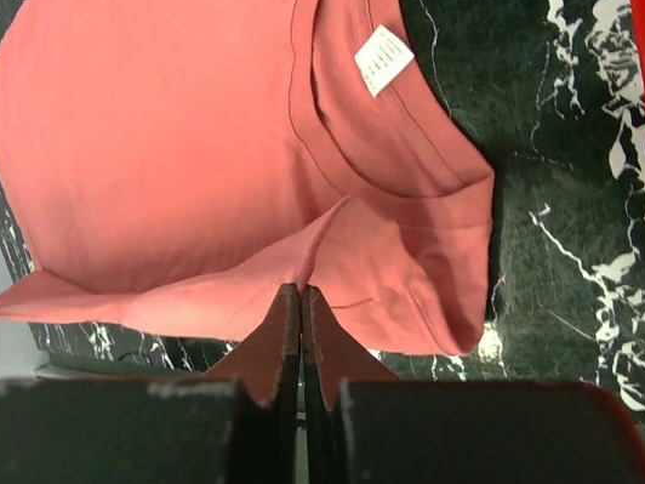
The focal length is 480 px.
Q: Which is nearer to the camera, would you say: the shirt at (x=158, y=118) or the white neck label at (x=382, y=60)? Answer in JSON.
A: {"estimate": "white neck label"}
